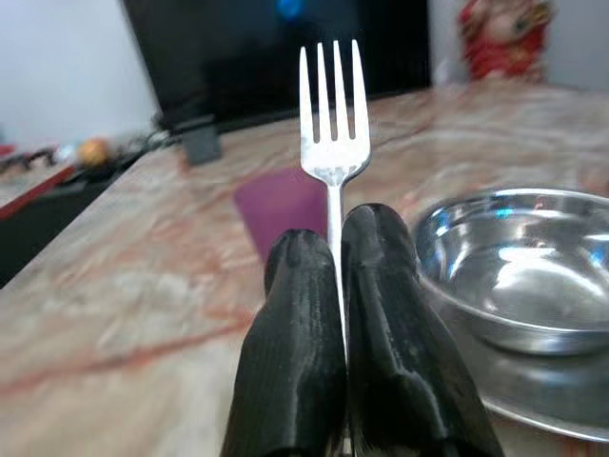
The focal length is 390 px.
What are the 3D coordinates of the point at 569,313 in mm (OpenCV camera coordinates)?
(155, 49, 223)

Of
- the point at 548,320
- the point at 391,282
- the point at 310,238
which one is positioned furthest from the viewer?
the point at 548,320

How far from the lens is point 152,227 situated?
51.9 centimetres

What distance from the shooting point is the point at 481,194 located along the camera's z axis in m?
0.287

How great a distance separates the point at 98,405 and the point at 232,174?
0.476m

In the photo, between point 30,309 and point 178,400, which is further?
point 30,309

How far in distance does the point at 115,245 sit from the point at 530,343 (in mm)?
460

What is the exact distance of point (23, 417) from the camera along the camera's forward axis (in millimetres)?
251

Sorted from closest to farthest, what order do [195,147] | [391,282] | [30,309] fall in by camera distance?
1. [391,282]
2. [30,309]
3. [195,147]

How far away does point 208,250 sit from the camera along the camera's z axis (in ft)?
1.366

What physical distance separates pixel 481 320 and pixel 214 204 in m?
0.418

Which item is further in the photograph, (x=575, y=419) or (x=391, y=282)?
(x=575, y=419)

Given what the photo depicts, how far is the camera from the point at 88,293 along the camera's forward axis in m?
0.385

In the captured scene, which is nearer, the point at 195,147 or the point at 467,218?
the point at 467,218

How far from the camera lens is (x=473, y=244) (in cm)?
28.0

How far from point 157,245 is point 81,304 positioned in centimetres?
11.2

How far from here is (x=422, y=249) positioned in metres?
0.252

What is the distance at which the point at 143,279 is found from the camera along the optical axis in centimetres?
38.8

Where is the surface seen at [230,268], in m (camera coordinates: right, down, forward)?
(-0.072, 0.038, 0.370)

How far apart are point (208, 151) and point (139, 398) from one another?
0.610 meters

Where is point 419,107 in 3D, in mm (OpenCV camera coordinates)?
(264, -285, 893)

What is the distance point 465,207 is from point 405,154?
12.74 inches

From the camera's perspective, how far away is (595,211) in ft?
0.829
